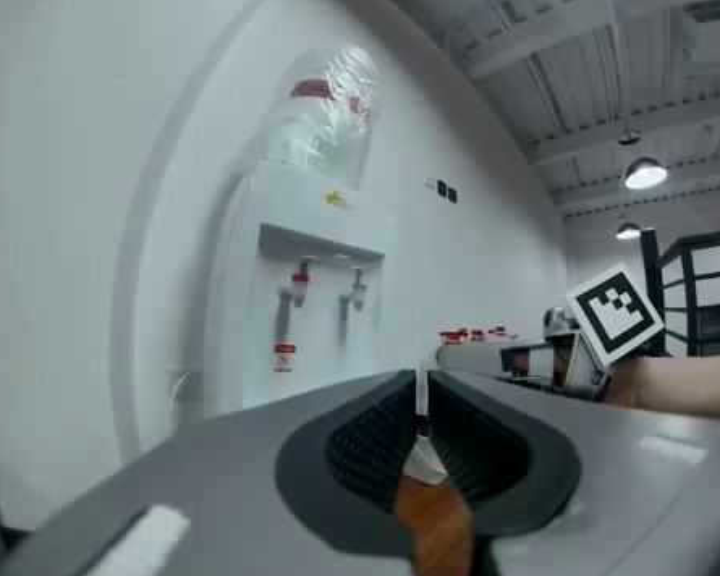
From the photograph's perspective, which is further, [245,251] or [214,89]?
[214,89]

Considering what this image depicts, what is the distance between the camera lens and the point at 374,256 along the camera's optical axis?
0.48 metres

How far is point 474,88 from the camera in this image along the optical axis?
1.68m

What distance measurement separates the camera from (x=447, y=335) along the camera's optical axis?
3.631 feet

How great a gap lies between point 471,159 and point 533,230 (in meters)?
1.66

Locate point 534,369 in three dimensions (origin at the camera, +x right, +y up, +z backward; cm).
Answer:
(13.6, -7.0, -16.2)

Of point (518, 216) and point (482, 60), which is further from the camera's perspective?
point (518, 216)

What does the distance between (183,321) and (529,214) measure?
131.99 inches

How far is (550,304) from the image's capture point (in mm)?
3014

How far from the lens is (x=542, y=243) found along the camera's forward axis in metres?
2.82

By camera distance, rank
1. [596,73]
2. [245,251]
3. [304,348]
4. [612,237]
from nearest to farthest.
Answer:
1. [245,251]
2. [304,348]
3. [596,73]
4. [612,237]

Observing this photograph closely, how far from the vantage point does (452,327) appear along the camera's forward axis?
1.41m

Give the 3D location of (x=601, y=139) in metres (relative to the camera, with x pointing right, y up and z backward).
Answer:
(2.986, 1.803, -1.777)

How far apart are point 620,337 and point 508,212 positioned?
244.2 cm

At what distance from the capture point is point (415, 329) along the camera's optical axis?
1205 millimetres

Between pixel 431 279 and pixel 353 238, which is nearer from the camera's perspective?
pixel 353 238

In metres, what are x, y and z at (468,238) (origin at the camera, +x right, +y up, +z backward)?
(0.748, 0.335, -1.546)

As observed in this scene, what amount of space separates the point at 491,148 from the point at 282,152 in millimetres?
2279

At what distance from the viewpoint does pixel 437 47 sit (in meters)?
1.26

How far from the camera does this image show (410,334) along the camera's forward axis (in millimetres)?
1182

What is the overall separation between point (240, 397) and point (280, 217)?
26.8cm

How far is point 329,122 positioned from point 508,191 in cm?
237.4

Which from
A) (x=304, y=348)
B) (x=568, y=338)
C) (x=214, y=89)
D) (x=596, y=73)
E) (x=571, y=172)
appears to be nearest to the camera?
(x=568, y=338)
